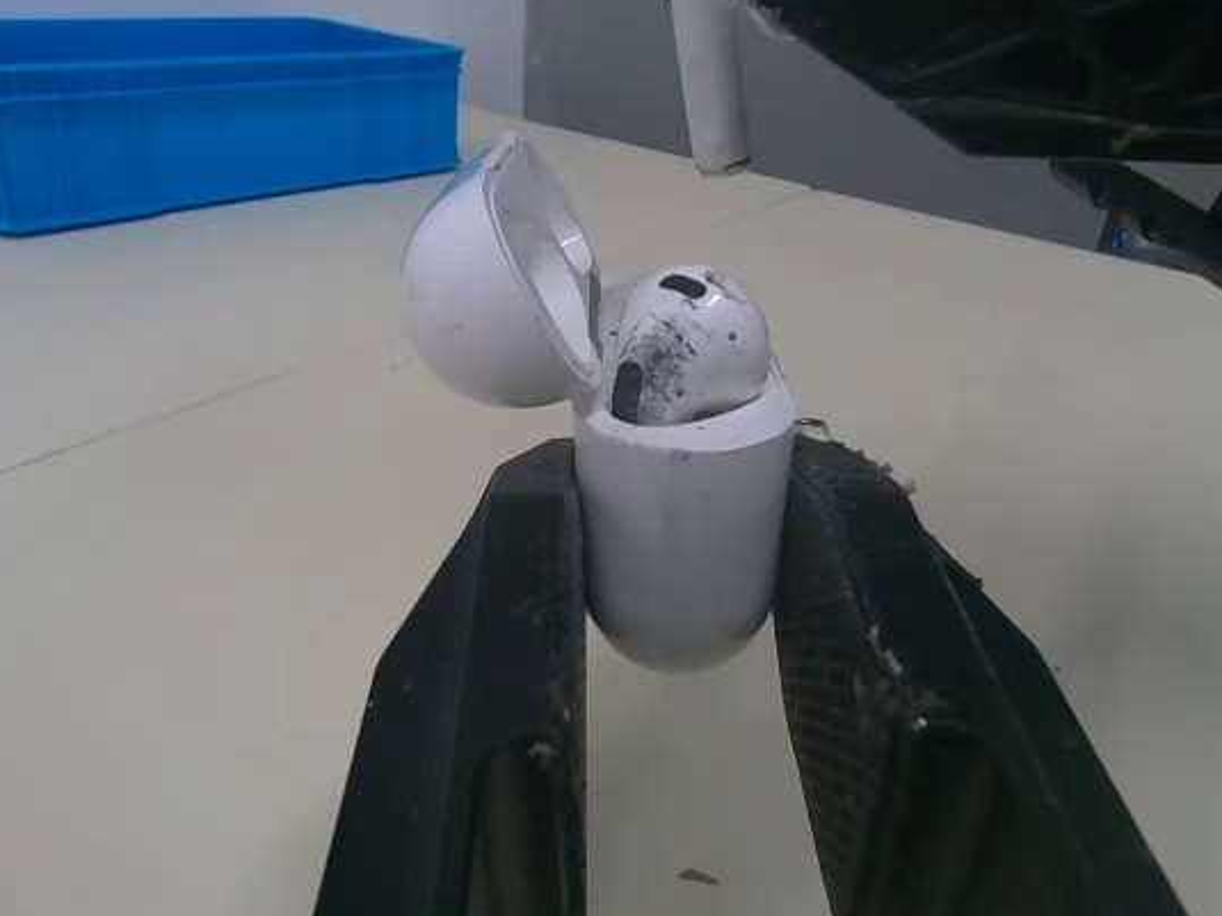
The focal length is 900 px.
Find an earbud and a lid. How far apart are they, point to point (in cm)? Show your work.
Earbud: at (688, 359), depth ≈ 7.5 cm
Lid: at (501, 279), depth ≈ 7.2 cm
Difference across the image ≈ 1.6 cm
Depth difference = 7.5 − 7.2 = 0.3 cm
Distance = √(difference across the image² + depth difference²) = √(1.6² + 0.3²) = 1.6 cm
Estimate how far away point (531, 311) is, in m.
0.072
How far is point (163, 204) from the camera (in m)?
0.498
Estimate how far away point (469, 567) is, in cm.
7.1
